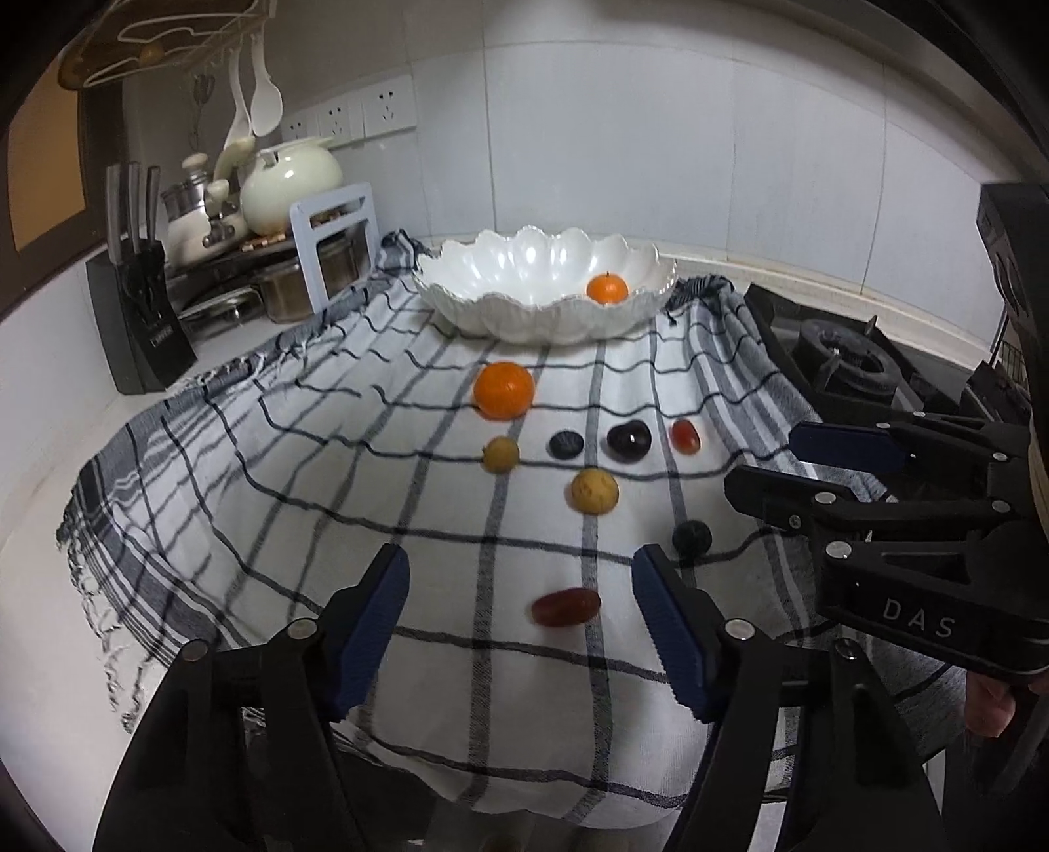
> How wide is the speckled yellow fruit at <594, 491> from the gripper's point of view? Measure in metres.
Roughly 0.028 m
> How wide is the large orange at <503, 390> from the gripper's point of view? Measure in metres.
Roughly 0.044 m
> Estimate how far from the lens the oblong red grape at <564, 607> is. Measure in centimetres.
Roughly 17.1 cm
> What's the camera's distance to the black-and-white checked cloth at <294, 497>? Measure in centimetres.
Roughly 24.4 cm
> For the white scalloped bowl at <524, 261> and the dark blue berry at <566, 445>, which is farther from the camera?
The white scalloped bowl
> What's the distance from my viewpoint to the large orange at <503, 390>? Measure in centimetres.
Roughly 27.9 cm
